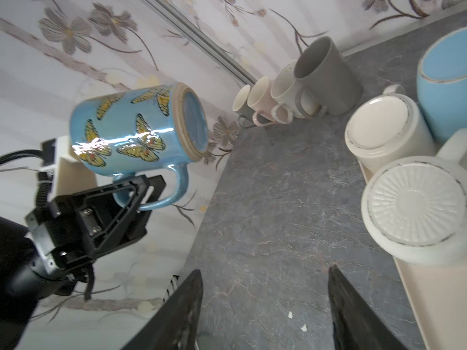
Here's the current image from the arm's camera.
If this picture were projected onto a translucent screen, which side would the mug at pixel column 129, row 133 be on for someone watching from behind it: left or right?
right
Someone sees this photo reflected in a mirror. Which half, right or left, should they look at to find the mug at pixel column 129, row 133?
right
